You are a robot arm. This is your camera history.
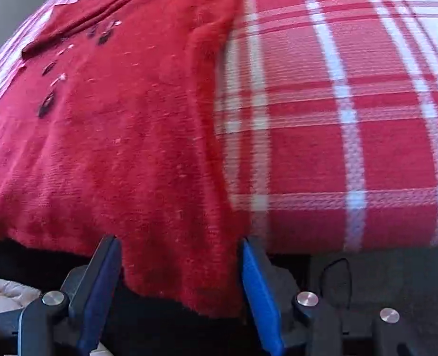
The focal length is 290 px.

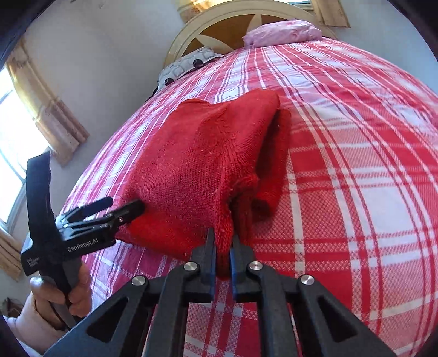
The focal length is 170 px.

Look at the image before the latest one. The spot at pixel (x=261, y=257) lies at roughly 0.100 m from the camera.
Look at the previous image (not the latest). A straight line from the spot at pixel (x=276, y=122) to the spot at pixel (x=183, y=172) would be 0.050 m long.
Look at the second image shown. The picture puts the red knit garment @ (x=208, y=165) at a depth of 0.134 m.
